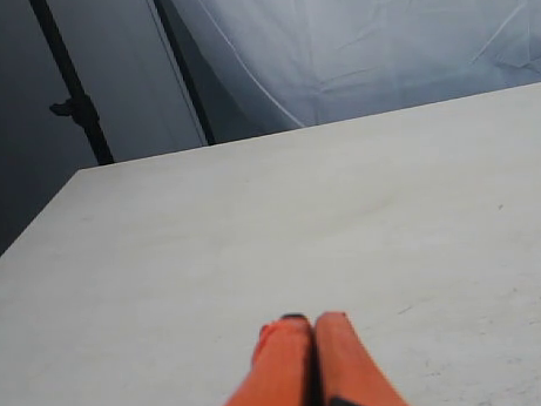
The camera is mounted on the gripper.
Of the two, pixel (392, 149) and the dark stand seen at (73, 88), the one nearest the camera is pixel (392, 149).
Of the two, pixel (56, 367) and pixel (479, 153), the one nearest the camera is pixel (56, 367).
Of the two, pixel (513, 265) and pixel (346, 220), the one nearest the camera is pixel (513, 265).
The distance from the camera to pixel (465, 331) is 0.370 m.
